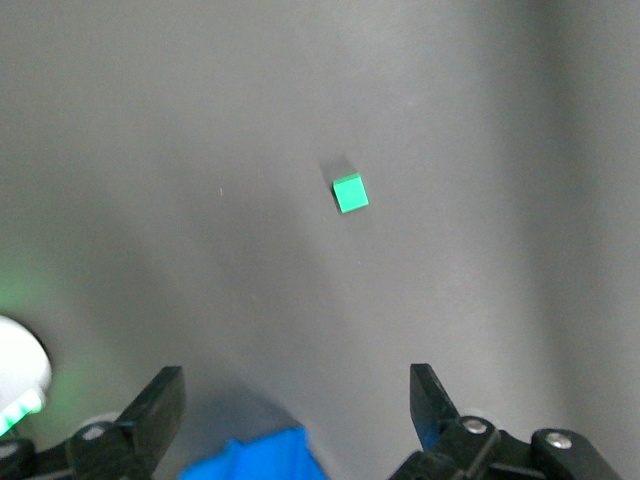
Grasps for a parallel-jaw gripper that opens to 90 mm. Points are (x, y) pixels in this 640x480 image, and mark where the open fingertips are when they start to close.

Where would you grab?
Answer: [[329, 198], [370, 184]]

